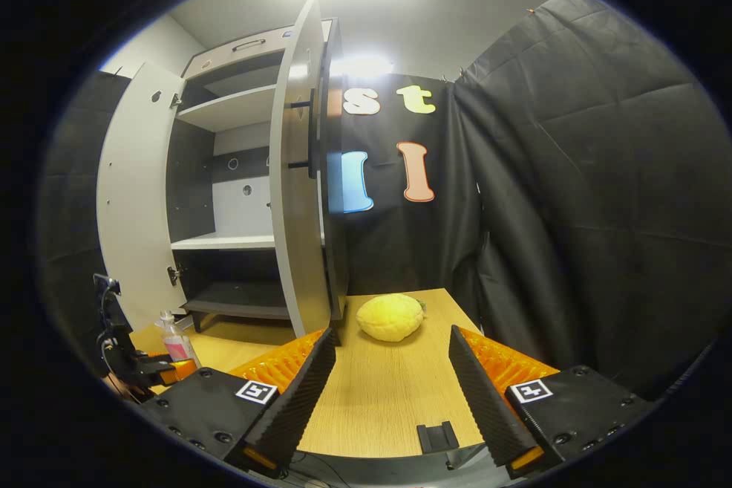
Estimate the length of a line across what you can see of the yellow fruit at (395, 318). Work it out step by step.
True span ≈ 19.8 cm
Edge pixels: (355, 318), (425, 318)
Apparent span = 425 − 355 = 70 px
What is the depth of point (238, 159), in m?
0.751
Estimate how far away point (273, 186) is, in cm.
25.4
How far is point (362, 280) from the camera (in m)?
0.982
